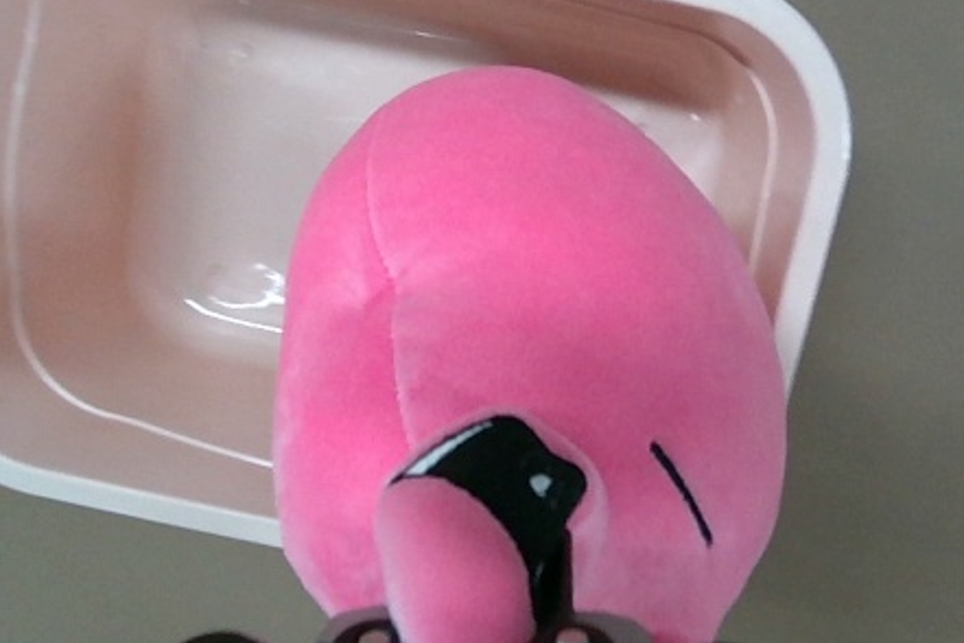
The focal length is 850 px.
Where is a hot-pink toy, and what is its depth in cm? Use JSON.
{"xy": [530, 351], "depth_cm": 18.2}
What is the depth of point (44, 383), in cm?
36.6
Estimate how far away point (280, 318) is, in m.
0.456
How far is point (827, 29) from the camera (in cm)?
41.9
